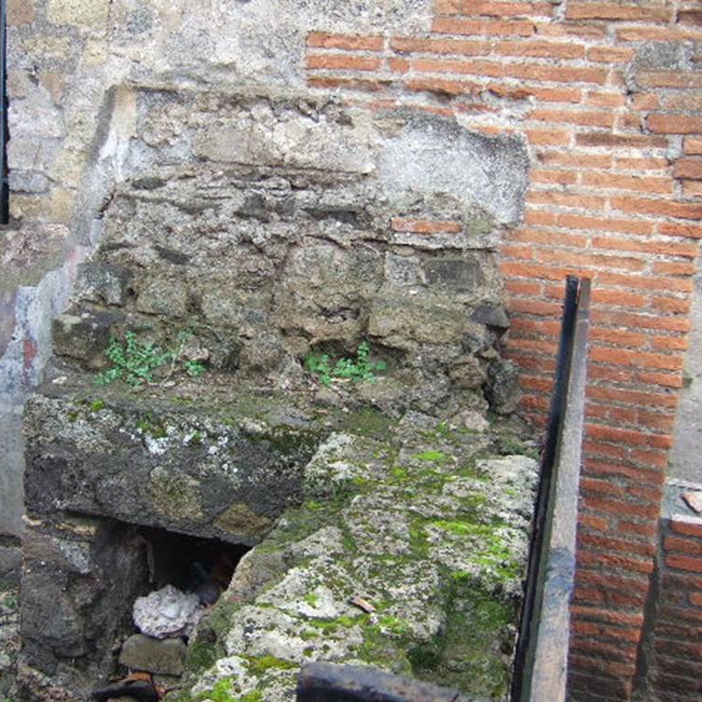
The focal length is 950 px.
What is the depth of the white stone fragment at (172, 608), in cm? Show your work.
Edge pixels: (132, 608), (204, 608)
True span ≈ 24.7 cm
Span in pixels = 204 − 132 = 72 px
Depth = focal length × true span ÷ span in pixels = 950 × 24.7 ÷ 72 = 325.9 cm
